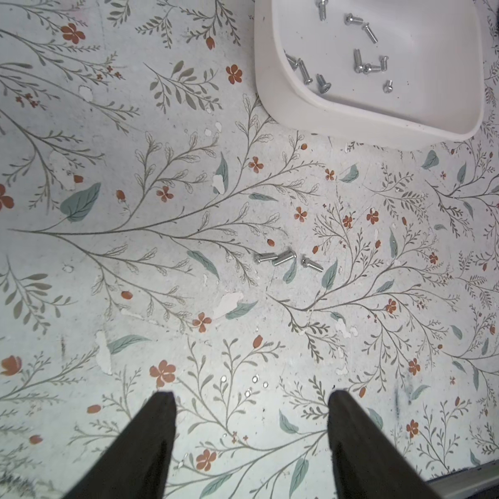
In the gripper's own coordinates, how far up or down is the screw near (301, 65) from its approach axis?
up by 11.4 cm
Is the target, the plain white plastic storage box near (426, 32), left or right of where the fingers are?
right
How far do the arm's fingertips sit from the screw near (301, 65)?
roughly 28.8 cm
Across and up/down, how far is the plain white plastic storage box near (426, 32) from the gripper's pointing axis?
right by 19.7 cm, up by 15.0 cm
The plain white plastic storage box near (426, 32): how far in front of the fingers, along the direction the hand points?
roughly 33.1 cm
